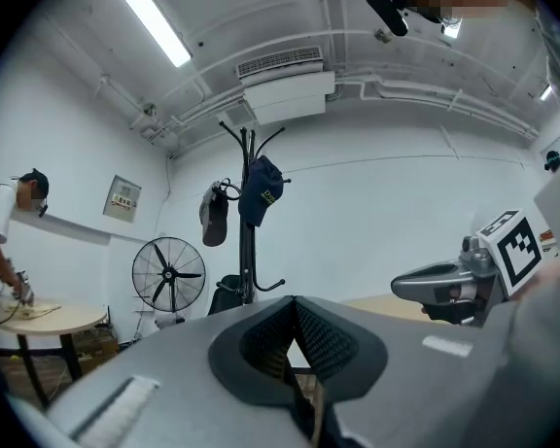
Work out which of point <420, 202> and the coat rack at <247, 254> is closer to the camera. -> The coat rack at <247, 254>
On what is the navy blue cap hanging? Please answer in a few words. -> On a black coat rack
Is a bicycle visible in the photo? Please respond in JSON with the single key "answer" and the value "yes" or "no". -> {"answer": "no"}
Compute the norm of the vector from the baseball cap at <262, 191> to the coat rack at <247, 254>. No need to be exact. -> 8 inches
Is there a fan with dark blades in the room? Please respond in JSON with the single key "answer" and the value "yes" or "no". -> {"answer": "yes"}
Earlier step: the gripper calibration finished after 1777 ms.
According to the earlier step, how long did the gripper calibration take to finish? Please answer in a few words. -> 1777 ms
